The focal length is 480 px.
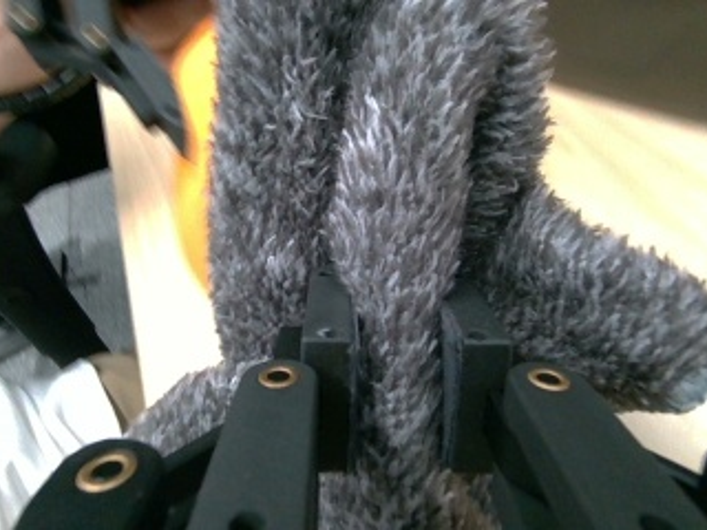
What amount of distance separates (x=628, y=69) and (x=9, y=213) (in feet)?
1.503

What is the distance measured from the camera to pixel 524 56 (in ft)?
0.260

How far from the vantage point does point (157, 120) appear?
0.148 m

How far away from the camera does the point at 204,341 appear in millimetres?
249

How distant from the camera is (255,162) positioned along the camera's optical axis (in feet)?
0.273

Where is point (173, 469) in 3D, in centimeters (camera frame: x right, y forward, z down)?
(-2.4, 6.4, 2.8)

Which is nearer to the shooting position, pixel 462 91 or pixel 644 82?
pixel 462 91

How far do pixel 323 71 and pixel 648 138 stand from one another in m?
0.242

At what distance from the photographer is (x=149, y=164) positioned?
36.5 centimetres

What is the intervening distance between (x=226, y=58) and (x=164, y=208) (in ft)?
0.889

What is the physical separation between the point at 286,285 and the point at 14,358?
1.436 m

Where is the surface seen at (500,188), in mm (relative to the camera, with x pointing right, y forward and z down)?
(27, 90, -14)

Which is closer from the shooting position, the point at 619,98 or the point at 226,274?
the point at 226,274

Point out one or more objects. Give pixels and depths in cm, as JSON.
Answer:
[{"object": "grey cloth", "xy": [389, 166], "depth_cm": 7.7}]

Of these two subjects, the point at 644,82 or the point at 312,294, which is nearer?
the point at 312,294

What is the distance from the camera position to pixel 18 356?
1.211m

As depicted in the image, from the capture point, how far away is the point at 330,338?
0.243ft

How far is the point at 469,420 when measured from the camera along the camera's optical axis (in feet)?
0.253
